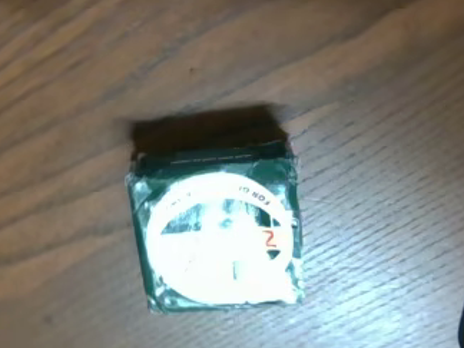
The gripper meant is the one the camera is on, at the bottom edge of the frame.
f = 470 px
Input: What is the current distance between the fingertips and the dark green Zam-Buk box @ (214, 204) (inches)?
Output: 3.1
